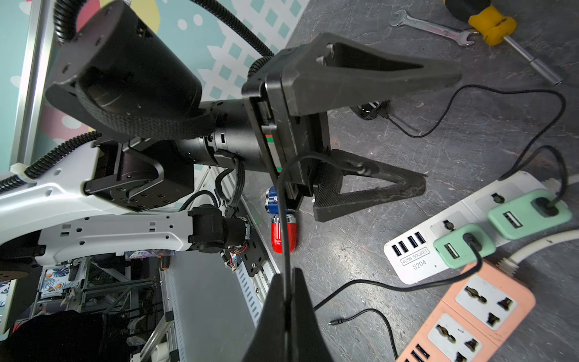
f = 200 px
the spot at (512, 190) camera depth (cm) ... 19.7
the spot at (90, 166) camera distance (cm) ... 17.8
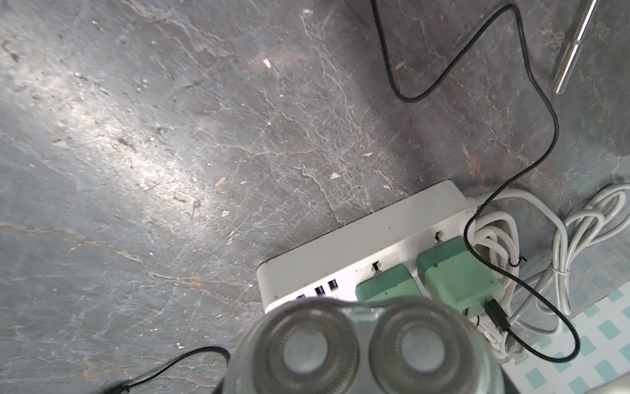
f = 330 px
the spot at (609, 385) camera depth (cm) ... 11.9
the spot at (574, 308) camera distance (cm) ... 57.5
